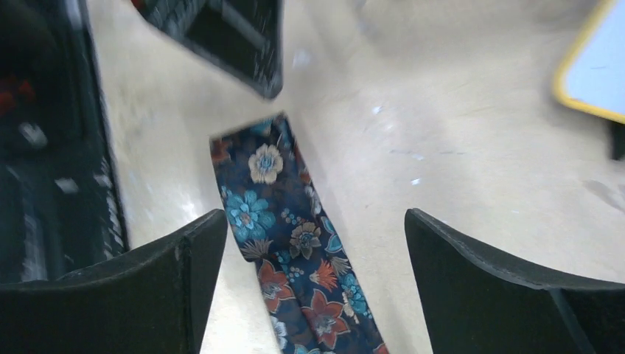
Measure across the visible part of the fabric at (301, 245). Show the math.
True size ≈ 6.4 cm
Edge pixels: (256, 264), (335, 231)
Size in the image = √((335 − 256)² + (264 − 231)²) = 86 px
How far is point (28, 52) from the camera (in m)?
0.261
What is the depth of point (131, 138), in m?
0.270
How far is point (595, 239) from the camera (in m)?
0.241
